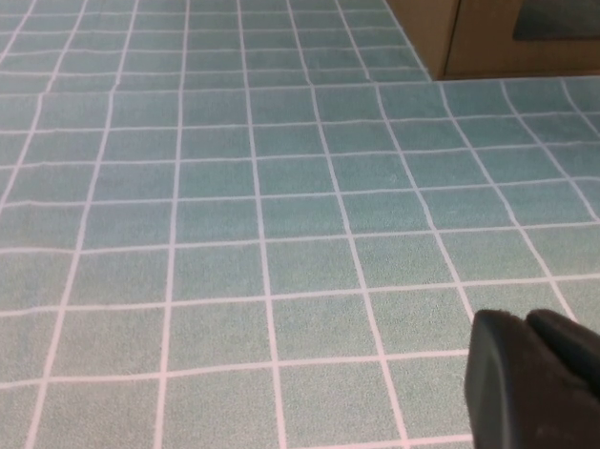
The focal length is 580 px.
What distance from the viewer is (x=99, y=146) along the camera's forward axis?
385mm

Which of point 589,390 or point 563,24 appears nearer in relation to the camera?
point 589,390

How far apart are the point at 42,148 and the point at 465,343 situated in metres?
0.29

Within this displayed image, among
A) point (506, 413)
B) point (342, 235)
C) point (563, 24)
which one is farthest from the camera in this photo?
point (563, 24)

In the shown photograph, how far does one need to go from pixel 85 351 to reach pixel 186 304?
0.05 metres

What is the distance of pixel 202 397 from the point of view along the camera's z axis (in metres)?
0.24

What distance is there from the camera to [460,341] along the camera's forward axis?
0.27 meters

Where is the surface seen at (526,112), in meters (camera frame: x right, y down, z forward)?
(0.169, -0.084, 0.439)

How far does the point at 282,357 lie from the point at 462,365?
0.262 feet

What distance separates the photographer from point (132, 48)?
0.51 metres

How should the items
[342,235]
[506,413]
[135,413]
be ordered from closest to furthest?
[506,413]
[135,413]
[342,235]

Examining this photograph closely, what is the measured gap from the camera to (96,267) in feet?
0.97

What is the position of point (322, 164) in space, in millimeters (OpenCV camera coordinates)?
(15, -39, 379)

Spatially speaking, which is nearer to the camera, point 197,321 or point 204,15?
point 197,321

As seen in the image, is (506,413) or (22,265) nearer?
(506,413)

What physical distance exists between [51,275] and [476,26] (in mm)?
346

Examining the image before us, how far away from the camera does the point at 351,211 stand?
34.2 cm

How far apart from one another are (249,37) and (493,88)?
222 mm

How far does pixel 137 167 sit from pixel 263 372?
0.18m

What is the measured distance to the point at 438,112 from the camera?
0.44 metres

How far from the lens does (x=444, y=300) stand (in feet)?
0.95

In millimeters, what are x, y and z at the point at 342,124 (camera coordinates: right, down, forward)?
(31, -73, 420)

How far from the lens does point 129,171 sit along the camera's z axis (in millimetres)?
365
